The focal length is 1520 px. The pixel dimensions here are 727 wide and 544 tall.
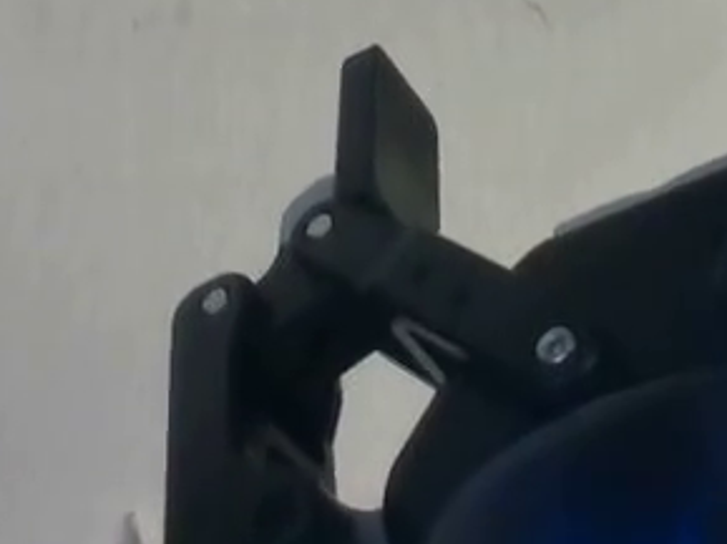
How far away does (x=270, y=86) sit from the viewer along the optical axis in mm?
556

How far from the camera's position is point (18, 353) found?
0.592m

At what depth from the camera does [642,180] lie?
1.960 feet

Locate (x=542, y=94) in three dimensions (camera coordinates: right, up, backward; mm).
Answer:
(68, 67, -574)

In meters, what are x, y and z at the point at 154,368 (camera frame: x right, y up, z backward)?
(-0.081, -0.038, -0.606)

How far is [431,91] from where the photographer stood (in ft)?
1.855

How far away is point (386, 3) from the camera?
547mm

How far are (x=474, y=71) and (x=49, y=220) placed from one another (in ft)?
0.544

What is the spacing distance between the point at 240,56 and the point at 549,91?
118 mm

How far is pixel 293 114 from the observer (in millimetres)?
562

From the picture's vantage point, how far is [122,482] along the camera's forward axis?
24.63 inches

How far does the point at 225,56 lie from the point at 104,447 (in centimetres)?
17.0

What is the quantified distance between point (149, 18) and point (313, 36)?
0.191 feet

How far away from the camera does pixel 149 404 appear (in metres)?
0.613

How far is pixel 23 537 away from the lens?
2.069ft

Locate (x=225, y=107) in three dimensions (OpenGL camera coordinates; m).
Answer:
(-0.050, 0.060, -0.557)
